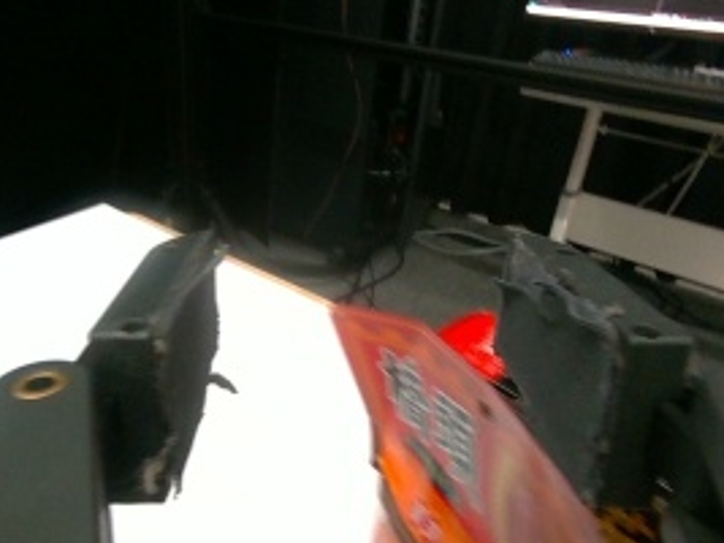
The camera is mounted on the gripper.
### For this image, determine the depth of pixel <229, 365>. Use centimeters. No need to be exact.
53 centimeters

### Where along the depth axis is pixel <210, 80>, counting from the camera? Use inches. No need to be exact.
64 inches

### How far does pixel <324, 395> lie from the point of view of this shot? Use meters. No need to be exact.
0.51 meters

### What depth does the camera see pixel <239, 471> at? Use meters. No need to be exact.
0.43 meters

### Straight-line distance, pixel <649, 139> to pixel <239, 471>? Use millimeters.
1719 millimeters

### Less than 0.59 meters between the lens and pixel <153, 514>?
Yes

